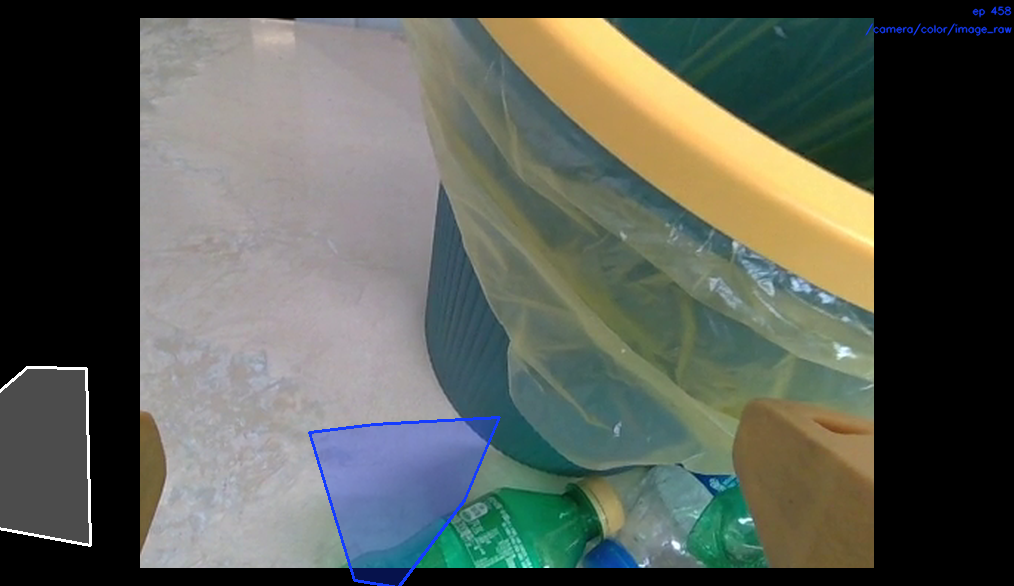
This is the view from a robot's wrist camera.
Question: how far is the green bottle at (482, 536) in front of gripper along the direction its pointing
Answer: 0.114m

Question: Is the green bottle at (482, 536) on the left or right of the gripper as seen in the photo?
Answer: right

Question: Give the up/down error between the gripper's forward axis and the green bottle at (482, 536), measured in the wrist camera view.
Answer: down by 0.189m

